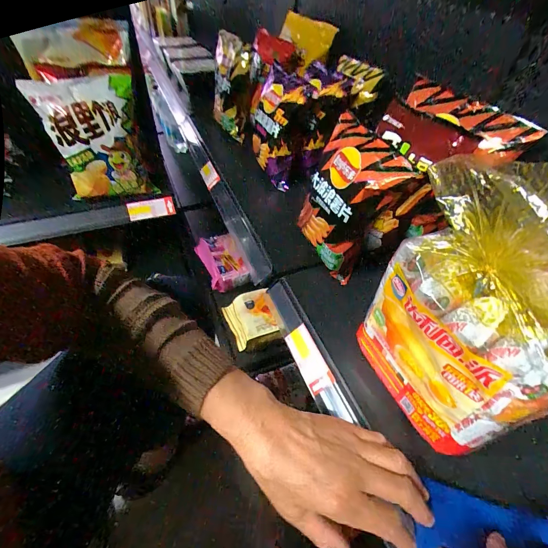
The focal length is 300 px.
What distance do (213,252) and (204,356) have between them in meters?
0.653

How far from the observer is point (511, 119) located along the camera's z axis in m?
0.413

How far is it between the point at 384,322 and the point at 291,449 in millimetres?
174

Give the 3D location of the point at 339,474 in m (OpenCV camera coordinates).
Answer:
(0.053, 0.162, 0.243)

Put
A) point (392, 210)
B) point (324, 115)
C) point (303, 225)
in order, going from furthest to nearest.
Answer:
point (324, 115), point (303, 225), point (392, 210)

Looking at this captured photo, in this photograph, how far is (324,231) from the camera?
0.489 m

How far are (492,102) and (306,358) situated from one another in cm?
45.5

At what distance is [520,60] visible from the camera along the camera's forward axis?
380mm

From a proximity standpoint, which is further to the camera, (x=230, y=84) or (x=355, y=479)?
(x=230, y=84)

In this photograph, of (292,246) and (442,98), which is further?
(292,246)

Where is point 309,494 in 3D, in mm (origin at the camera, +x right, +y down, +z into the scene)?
(28, 176, 240)

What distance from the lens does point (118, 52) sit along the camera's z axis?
637mm

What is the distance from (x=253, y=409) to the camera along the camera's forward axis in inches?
10.54

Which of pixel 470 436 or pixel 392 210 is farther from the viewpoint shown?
pixel 392 210

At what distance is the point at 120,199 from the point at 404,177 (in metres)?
0.541

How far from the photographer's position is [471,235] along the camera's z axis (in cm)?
24.9

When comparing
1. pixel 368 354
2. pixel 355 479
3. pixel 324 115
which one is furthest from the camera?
pixel 324 115

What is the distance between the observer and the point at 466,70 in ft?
1.447

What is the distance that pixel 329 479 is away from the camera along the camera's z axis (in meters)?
0.239

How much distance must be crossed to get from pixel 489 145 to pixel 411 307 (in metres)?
0.289

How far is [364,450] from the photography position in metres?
0.263

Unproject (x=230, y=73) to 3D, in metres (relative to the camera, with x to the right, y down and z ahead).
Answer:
(-0.112, -0.515, 0.770)

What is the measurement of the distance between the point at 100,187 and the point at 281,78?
46.4 cm
